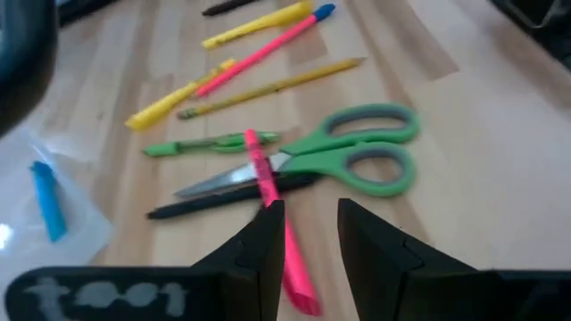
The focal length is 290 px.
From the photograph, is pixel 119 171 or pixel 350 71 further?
pixel 119 171

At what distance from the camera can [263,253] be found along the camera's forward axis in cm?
6.5

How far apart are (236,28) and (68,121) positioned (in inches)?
9.68

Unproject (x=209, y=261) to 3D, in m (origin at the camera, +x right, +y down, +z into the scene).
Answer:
(-0.017, 0.021, 0.062)

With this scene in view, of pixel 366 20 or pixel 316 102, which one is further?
pixel 366 20

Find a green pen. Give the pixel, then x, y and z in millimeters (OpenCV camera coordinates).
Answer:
(205,145), at (-73, -16, 258)

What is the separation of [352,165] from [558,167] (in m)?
0.117

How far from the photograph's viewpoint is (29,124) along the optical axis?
15.60 inches

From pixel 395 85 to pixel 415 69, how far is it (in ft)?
0.073

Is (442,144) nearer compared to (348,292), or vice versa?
(348,292)

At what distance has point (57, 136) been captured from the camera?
35.6cm

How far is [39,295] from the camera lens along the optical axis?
35mm

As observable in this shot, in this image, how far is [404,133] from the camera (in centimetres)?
19.8

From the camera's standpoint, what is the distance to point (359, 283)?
8.2 centimetres

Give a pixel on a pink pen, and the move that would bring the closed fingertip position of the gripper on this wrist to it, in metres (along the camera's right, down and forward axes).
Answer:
[295, 267], offset (-0.005, 0.043, 0.062)

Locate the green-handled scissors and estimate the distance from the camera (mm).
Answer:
[358, 156], 203 mm

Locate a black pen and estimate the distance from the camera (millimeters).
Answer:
[223,198], 219 millimeters

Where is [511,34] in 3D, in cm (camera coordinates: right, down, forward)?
(17.4, -10.1, 22.2)

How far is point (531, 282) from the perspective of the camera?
0.115ft

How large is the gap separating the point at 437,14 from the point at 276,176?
20.8 cm

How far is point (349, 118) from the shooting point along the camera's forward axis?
22.3cm
